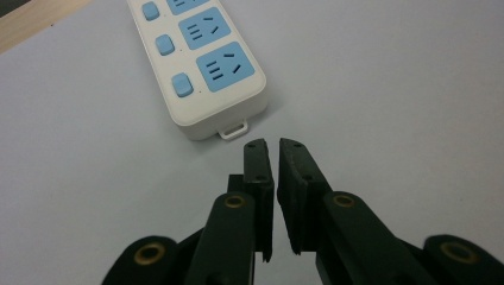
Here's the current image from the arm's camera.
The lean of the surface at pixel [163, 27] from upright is 87°.
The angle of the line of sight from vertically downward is 23°.
